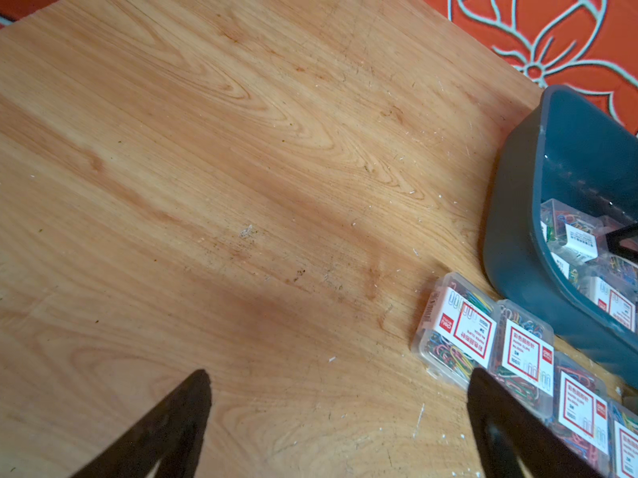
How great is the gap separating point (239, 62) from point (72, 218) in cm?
18.0

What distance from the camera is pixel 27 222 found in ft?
0.564

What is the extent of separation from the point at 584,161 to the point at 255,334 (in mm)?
422

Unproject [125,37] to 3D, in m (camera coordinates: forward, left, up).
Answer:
(0.232, 0.160, 0.158)

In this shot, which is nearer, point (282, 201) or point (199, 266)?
point (199, 266)

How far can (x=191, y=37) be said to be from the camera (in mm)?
249

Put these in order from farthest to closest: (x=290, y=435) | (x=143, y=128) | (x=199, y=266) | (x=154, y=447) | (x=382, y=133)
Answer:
(x=382, y=133)
(x=143, y=128)
(x=199, y=266)
(x=290, y=435)
(x=154, y=447)

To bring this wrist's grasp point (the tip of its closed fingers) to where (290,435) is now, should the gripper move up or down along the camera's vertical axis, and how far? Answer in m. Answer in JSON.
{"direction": "down", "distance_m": 0.063}

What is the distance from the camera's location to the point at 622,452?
18.7cm

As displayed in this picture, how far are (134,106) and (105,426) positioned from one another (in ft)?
0.651

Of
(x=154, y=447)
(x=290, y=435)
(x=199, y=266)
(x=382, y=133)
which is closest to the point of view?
(x=154, y=447)

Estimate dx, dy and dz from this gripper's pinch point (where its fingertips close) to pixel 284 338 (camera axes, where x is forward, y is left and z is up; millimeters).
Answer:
(87, 30, -15)

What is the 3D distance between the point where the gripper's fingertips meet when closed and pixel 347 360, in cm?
9.8

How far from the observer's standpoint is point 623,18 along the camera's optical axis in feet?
1.085

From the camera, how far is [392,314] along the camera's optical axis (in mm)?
208

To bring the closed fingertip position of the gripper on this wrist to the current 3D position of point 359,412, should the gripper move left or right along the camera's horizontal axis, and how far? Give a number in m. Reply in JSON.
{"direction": "right", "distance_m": 0.020}

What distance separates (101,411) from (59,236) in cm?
9.8

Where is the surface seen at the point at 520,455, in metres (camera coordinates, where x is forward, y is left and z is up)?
(0.065, -0.051, -0.051)

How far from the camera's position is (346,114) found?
0.879 feet

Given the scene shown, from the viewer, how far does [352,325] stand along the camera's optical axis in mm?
197

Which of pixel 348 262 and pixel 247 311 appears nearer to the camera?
pixel 247 311

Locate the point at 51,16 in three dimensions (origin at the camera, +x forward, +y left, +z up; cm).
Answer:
(22.2, 20.8, 16.4)

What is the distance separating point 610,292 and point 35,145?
0.478 metres

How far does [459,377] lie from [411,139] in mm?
215

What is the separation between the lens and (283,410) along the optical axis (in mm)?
170

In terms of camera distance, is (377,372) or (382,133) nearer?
(377,372)

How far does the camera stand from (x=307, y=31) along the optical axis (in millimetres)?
294
